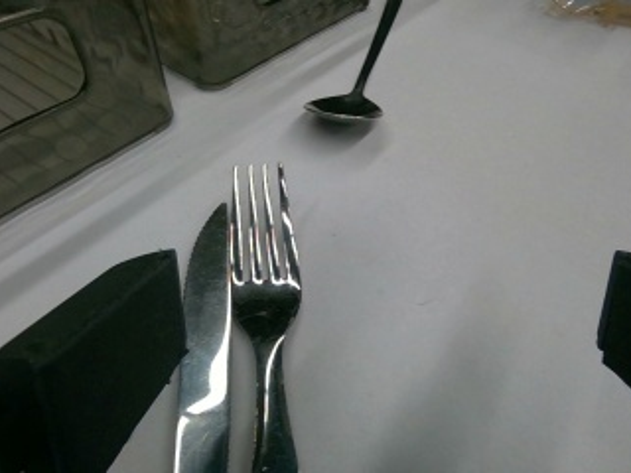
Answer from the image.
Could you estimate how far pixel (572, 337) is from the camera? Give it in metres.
0.141 m

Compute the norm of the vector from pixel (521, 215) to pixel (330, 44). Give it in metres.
0.156 m

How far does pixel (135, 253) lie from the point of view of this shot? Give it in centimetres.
15.8 cm

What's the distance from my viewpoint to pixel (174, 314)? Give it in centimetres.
8.3 cm

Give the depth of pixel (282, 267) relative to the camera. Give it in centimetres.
15.5 cm

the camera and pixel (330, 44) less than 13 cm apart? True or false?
false

